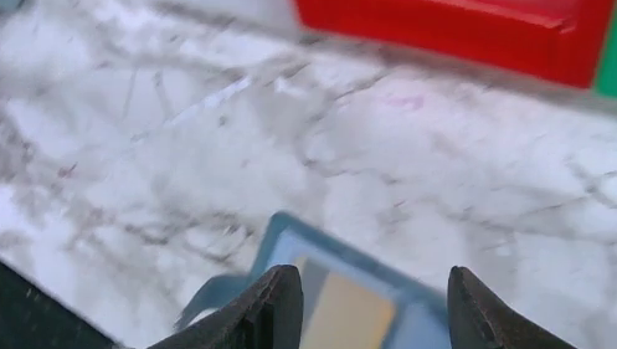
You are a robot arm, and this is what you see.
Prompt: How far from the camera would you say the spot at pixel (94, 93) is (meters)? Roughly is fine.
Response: 0.33

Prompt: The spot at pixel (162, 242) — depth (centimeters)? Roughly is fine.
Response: 31

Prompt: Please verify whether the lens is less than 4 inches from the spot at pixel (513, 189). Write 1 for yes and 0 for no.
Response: 0

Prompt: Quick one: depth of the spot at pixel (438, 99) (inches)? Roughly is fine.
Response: 9

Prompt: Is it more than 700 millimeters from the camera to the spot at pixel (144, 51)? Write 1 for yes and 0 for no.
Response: 0

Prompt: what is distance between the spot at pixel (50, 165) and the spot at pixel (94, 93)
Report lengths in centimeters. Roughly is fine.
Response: 6

